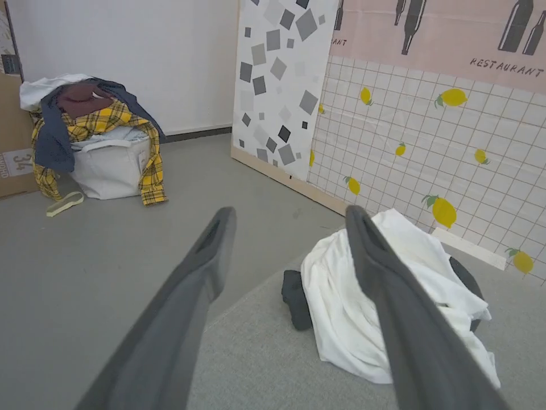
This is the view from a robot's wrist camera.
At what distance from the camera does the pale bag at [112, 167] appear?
104.8 cm or so.
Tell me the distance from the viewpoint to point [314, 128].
112.8 cm.
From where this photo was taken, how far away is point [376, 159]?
Looks like 99.2 cm.
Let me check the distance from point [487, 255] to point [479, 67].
approx 53.0 cm
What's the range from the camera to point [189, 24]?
The depth is 145.6 cm.
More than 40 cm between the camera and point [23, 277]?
Yes
